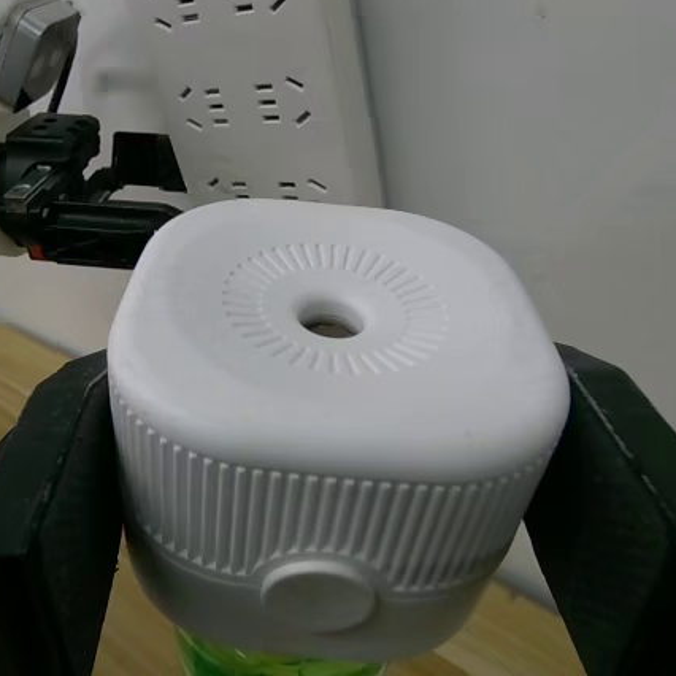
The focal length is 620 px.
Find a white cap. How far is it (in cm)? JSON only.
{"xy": [340, 381], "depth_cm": 7.0}
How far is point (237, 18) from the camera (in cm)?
23.0
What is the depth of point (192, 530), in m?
0.070
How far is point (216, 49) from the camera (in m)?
0.241
